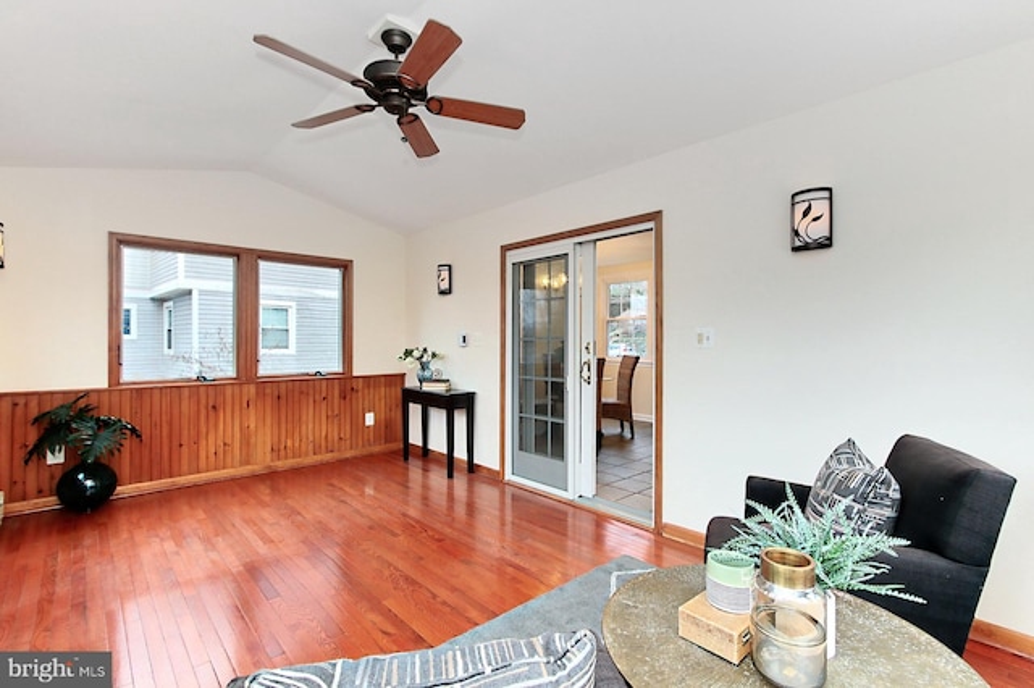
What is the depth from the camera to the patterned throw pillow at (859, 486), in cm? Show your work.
Opposite edges: (815, 478), (900, 500)
True size across the view ≈ 28.2 cm
Size in pixels = √((900 - 815)² + (500 - 478)²) = 88 px
Focal length ≈ 490 px
Depth = focal length · true size / size in pixels = 490 · 28.2 / 88 = 157.0 cm
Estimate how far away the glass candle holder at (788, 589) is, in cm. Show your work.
Opposite edges: (763, 549), (825, 635)
True size across the view ≈ 21.3 cm
Size in pixels = √((825 - 763)² + (635 - 549)²) = 106 px
Depth = focal length · true size / size in pixels = 490 · 21.3 / 106 = 98.5 cm
